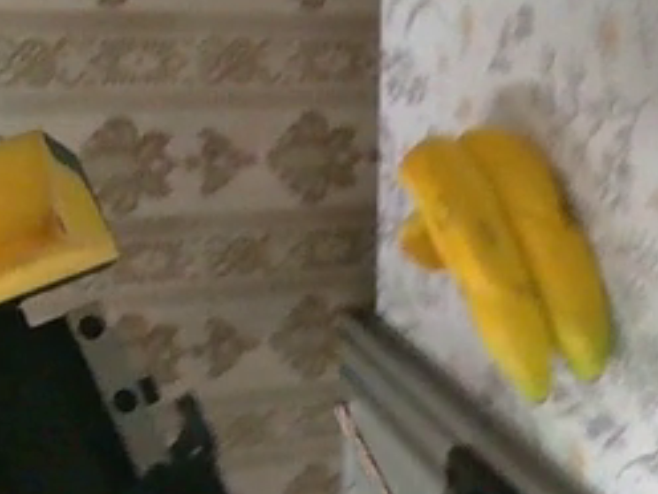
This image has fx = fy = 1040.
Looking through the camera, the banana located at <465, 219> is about 46.3 centimeters away.
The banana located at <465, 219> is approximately 3.2 centimeters in width.
